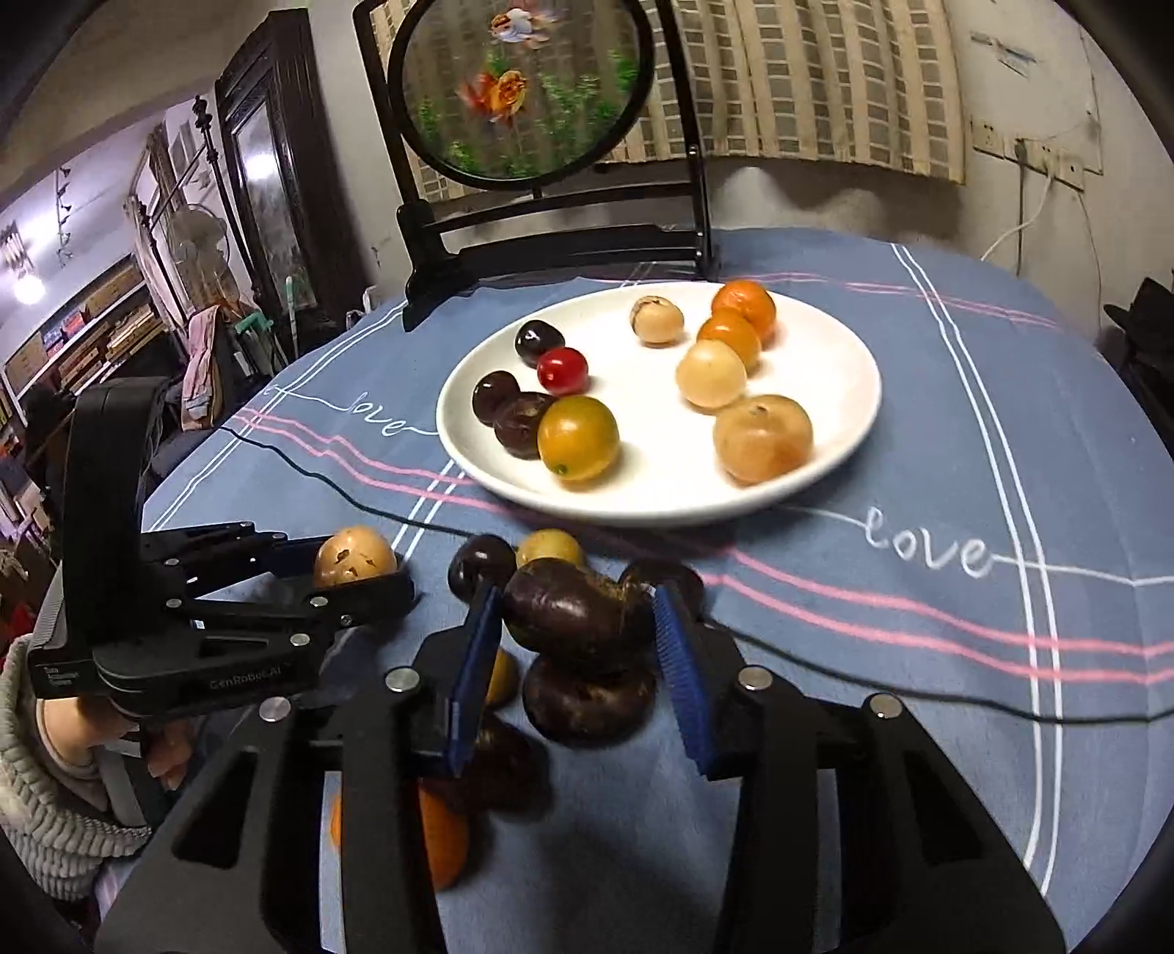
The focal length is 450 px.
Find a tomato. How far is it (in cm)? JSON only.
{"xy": [560, 369], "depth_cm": 26.4}
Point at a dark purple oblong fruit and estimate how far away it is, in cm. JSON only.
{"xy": [495, 389], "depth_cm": 25.4}
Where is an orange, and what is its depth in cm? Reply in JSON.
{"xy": [727, 326], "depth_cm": 24.8}
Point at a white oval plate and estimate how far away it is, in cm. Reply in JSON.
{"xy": [666, 478], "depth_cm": 21.0}
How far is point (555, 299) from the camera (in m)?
0.425
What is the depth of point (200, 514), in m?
0.284
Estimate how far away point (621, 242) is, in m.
0.416
